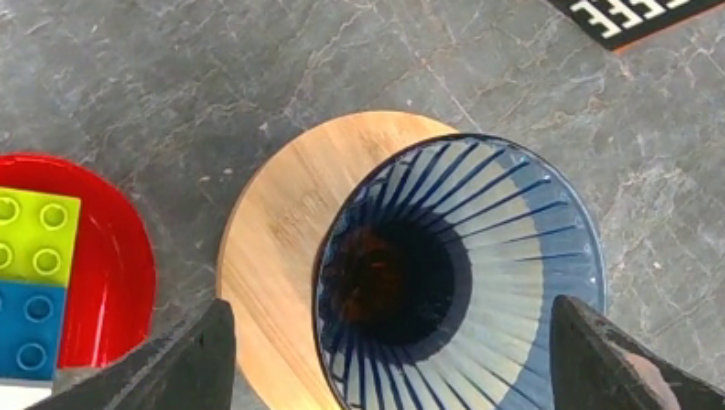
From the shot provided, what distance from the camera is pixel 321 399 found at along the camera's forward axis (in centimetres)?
26.1

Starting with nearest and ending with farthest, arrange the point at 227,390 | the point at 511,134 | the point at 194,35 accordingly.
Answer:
1. the point at 227,390
2. the point at 194,35
3. the point at 511,134

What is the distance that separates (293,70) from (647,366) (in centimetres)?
28.5

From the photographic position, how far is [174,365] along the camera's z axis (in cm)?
11.0

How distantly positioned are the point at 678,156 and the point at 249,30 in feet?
0.812

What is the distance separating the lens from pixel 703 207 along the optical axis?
0.443 m

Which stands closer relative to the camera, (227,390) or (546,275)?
(227,390)

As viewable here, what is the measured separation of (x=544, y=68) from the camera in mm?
414

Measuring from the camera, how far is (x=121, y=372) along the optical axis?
10.7 cm

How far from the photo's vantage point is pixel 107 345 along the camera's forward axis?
31.4 cm

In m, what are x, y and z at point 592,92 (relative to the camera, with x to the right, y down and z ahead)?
(0.124, -0.061, 0.423)

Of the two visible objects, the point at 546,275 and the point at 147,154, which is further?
the point at 147,154

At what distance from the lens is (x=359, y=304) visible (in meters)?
0.285

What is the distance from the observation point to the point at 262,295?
0.850 feet

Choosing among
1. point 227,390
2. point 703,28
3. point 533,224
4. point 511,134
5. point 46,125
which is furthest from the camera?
point 703,28

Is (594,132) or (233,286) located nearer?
(233,286)

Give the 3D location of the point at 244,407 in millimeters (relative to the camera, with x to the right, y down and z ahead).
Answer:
(-52, 89, 349)

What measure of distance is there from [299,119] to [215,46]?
0.049m

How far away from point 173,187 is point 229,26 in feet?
0.253

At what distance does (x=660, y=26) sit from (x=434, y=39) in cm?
11.0

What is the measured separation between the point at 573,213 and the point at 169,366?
0.161m

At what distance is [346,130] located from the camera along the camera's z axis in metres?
0.273

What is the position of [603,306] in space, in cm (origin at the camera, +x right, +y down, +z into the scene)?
(7.6, 3.2, 24.5)
